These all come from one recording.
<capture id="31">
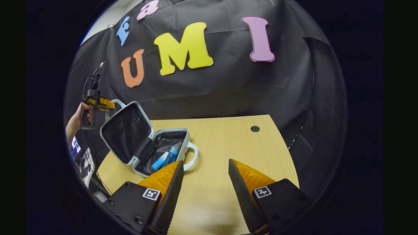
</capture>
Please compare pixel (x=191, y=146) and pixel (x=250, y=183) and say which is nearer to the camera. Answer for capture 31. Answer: Pixel (x=250, y=183)
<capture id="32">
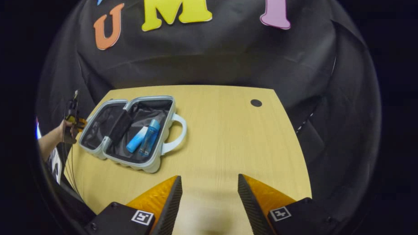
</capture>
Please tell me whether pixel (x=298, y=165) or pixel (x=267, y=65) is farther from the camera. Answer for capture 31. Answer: Pixel (x=298, y=165)
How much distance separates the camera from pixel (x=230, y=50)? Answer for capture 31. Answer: 20.6 inches
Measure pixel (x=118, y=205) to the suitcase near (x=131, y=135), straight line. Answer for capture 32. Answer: 18.4 inches
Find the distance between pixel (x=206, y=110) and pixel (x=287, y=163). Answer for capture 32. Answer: 14.6 inches
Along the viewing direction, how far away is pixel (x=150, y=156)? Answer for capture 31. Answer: 20.4 inches
